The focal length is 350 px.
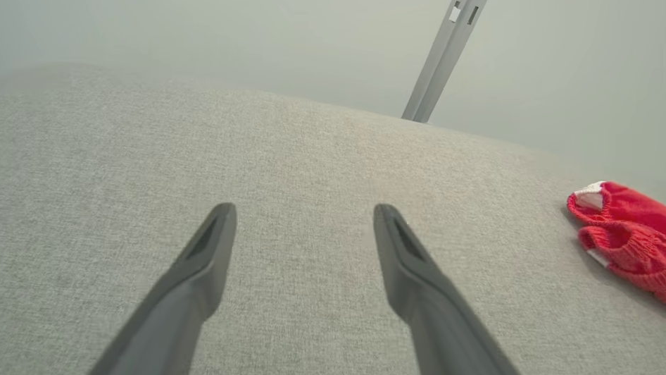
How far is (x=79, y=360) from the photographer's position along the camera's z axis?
0.14 meters

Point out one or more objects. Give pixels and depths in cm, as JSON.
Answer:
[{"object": "garment", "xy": [660, 263], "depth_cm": 28.0}]

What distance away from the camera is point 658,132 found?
95.7 cm

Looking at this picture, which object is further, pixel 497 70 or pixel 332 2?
pixel 497 70

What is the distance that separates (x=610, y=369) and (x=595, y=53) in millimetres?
811

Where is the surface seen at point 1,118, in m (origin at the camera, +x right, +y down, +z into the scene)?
(-0.290, -0.062, 0.262)

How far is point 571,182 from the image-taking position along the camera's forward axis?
0.45 m

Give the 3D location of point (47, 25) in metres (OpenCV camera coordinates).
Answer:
(-0.556, -0.319, 0.600)

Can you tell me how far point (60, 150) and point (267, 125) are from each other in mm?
187

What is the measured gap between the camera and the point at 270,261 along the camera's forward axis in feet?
0.71

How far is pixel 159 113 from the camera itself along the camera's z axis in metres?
0.32

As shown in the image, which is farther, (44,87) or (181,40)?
(181,40)

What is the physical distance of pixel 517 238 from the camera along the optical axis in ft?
1.02

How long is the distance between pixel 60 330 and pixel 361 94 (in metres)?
0.72

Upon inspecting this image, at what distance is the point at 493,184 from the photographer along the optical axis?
37.8 centimetres

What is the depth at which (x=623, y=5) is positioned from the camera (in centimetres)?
74.7

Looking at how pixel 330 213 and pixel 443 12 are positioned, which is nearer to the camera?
pixel 330 213

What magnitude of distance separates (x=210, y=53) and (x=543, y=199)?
63.0 centimetres
